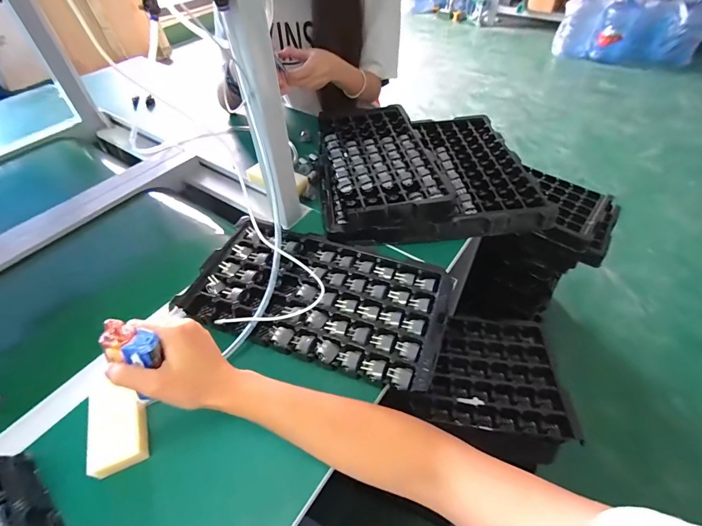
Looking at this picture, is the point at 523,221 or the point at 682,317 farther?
the point at 682,317

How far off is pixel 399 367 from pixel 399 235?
0.812 feet

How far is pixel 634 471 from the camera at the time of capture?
3.644 ft

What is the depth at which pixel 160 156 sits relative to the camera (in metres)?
0.81

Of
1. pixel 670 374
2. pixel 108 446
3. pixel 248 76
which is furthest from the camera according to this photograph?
pixel 670 374

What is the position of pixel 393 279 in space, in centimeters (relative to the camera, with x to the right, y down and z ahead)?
(6.4, 2.4, 52.4)

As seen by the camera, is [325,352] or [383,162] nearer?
[325,352]

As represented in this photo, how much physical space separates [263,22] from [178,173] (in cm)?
45.9

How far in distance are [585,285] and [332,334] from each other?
1.30m

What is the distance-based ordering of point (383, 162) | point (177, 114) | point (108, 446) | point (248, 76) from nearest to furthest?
point (108, 446) < point (248, 76) < point (383, 162) < point (177, 114)

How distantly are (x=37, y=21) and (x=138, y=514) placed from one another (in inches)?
41.02

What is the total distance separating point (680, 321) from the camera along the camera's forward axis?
1253 mm

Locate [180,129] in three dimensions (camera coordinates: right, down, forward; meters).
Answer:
(-0.511, -0.399, 1.044)

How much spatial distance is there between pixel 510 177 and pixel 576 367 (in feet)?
3.16

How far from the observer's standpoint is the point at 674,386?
3.869 ft

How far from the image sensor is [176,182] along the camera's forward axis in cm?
79.4

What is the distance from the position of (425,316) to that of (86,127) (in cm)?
102.2

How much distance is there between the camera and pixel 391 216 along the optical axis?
58.5cm

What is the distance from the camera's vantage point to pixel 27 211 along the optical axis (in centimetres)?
102.1

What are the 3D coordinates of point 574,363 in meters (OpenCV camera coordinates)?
(0.826, 0.373, 1.289)

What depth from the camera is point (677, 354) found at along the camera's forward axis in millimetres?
1218

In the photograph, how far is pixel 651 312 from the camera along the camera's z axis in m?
1.29

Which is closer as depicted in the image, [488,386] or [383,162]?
[488,386]
